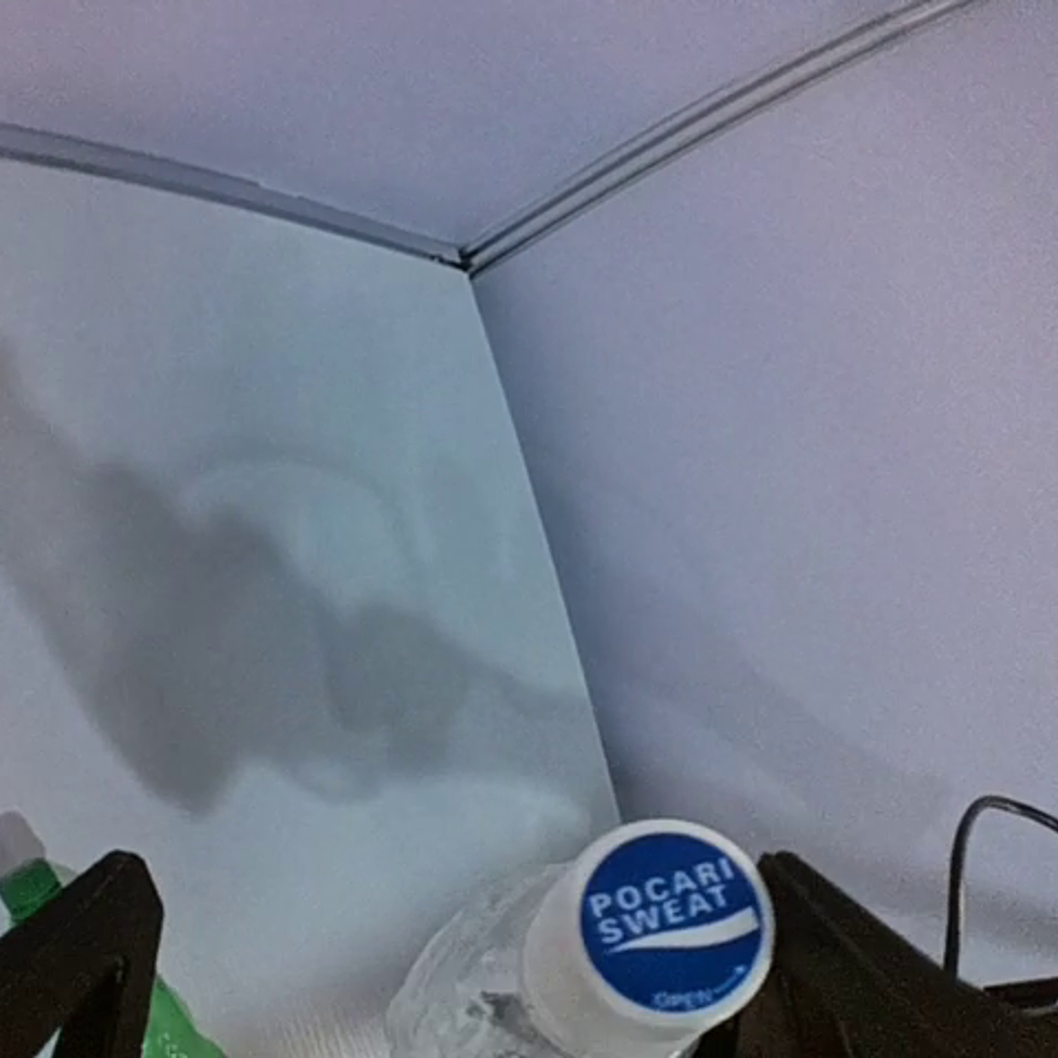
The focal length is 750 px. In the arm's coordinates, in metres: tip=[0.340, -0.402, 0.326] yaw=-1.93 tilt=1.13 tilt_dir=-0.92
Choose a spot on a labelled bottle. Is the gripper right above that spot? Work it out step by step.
Labelled bottle: at (616, 953)
Going straight down, the gripper lands at: (448, 907)
Offset right in the picture ~ 0.003 m
Offset up in the picture ~ -0.005 m
Picture right, in the arm's axes = (cos(yaw), sin(yaw)) = (cos(-1.93), sin(-1.93)) = (-0.352, -0.936)
Picture up, in the arm's axes = (-sin(yaw), cos(yaw)) = (0.936, -0.352)
Move = offset right * picture right + offset up * picture up = 0.003 * (-0.352, -0.936) + (-0.005) * (0.936, -0.352) = (-0.006, -0.001) m
Goal = tip + move = (0.340, -0.402) + (-0.006, -0.001) = (0.334, -0.403) m
Distance to move = sqrt((-0.006)**2 + (-0.001)**2) = 0.006 m
Lined up (within 0.02 m)? 0.006 < 0.02, so yes
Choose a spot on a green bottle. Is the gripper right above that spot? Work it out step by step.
Green bottle: at (27, 880)
Going straight down, the gripper lands at: (448, 907)
Offset right in the picture ~ 0.036 m, after correcting for the viewing angle (in raw pixels, the point is left of the landing spot)
Offset up in the picture ~ -0.023 m, after correcting for the viewing angle (in raw pixels, the point is above the landing spot)
Picture right, in the arm's axes = (cos(yaw), sin(yaw)) = (cos(-1.93), sin(-1.93)) = (-0.352, -0.936)
Picture up, in the arm's axes = (-sin(yaw), cos(yaw)) = (0.936, -0.352)
Move = offset right * picture right + offset up * picture up = 0.036 * (-0.352, -0.936) + (-0.023) * (0.936, -0.352) = (-0.034, -0.026) m
Goal = tip + move = (0.340, -0.402) + (-0.034, -0.026) = (0.306, -0.428) m
Distance to move = sqrt((-0.034)**2 + (-0.026)**2) = 0.043 m
Lined up (within 0.02 m)? 0.043 >= 0.02, so no
